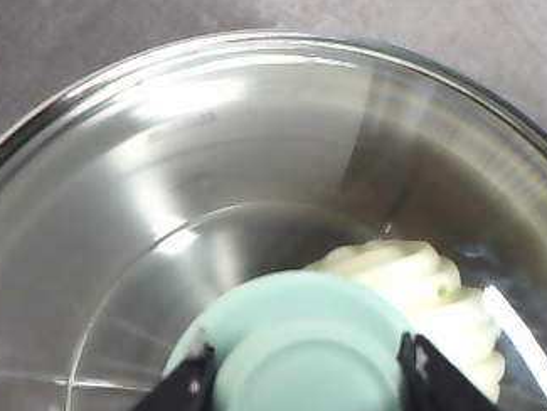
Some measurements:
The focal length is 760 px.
Taking 8 cm as the threshold, is the pleated white bun at 424,285 beyond it from the camera? -> yes
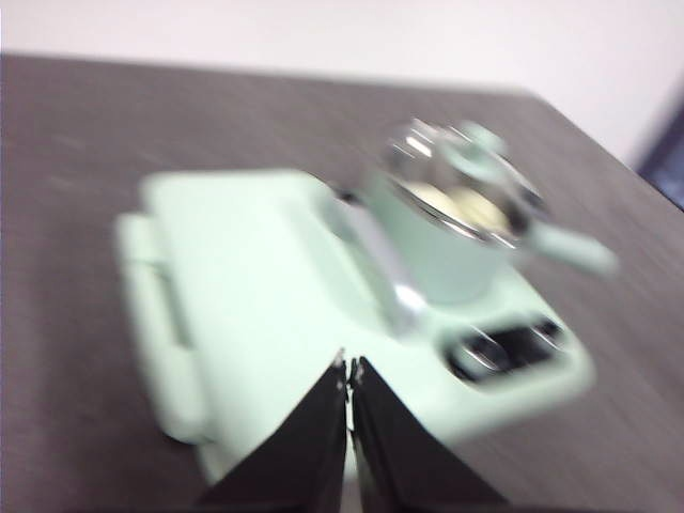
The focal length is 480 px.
Taking 81 cm as the threshold, is the steamer at 454,220 beyond it from the camera? -> no
